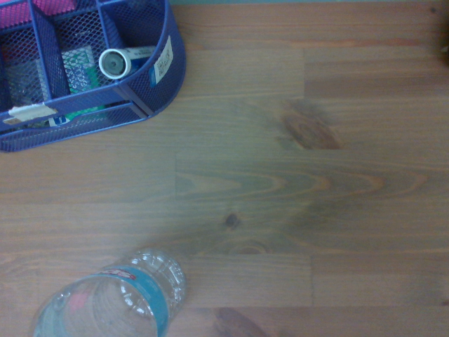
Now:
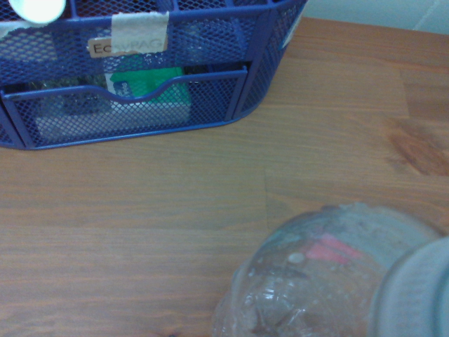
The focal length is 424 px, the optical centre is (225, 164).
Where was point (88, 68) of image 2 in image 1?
[12, 126]
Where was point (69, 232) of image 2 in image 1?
[41, 207]
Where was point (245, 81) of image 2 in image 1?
[136, 105]
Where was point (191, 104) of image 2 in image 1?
[108, 117]
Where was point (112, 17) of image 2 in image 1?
[8, 112]
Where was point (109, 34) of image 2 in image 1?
[14, 116]
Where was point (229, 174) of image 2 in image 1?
[149, 160]
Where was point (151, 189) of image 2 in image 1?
[93, 174]
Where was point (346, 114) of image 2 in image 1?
[247, 100]
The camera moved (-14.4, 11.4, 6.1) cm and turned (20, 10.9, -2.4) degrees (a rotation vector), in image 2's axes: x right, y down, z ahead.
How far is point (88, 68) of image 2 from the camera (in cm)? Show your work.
In image 1: (12, 126)
Lens distortion: small
With the camera's turn undone = (12, 126) rotated by (-20, -10.9, 2.4) degrees = (-111, 269)
Disparity in y = 269 − 68 = 201 px
Pixels from centre = 269 − 164 = 105 px
Depth = (focal length × move down − pixels from centre × move ahead) ÷ disparity = (424 × 11.4 − 105 × 6.1) ÷ 201 = (4833.6 − 640.5) ÷ 201 = 4193.1 ÷ 201 = 20.9 cm
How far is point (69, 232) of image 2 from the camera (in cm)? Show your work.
In image 1: (41, 207)
Lens distortion: small
With the camera's turn undone = (41, 207) rotated by (-20, -10.9, 2.4) degrees = (-99, 373)
Disparity in x = -99 − 69 = -168 px
Pixels from centre = -99 − 225 = -324 px
Depth = (focal length × move right − pixels from centre × move ahead) ÷ disparity = (424 × (-14.4) − (-324) × 6.1) ÷ (-168) = (-6105.6 − (-1976.4)) ÷ (-168) = -4129.2 ÷ (-168) = 24.6 cm
